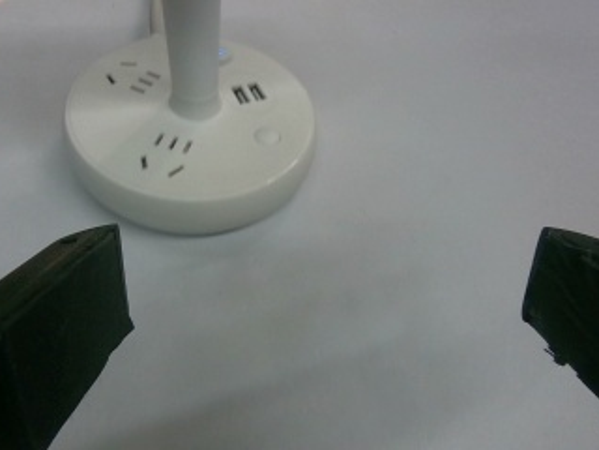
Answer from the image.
### What depth would a depth sensor at the camera report for the round button at (266, 135)?
18.9 cm, roughly.

### How far is the spot at (579, 171) from me, looking through this camera?
The spot at (579, 171) sits about 26.2 cm away.

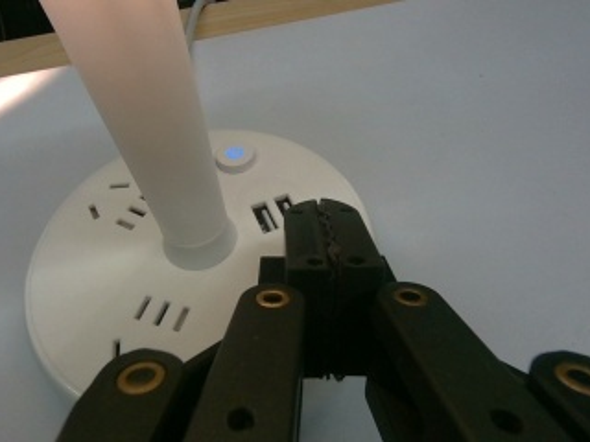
### What depth would a depth sensor at the camera report for the white desk lamp at (157, 139)?
8.8 cm, roughly.

### How far is the button at (233, 155) from me, looking through this camera?
The button at (233, 155) sits about 15.6 cm away.

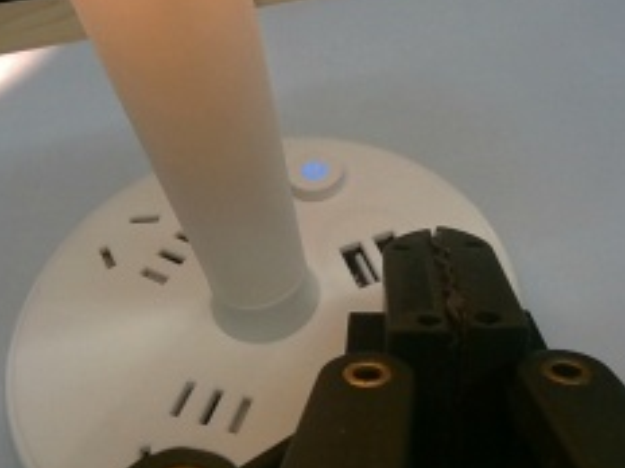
### What depth would a depth sensor at the camera report for the little blue button at (313, 170)?
16.1 cm, roughly.

### How far is the glowing white lamp stem at (198, 111) from me, looking through this camera?
The glowing white lamp stem at (198, 111) sits about 8.6 cm away.

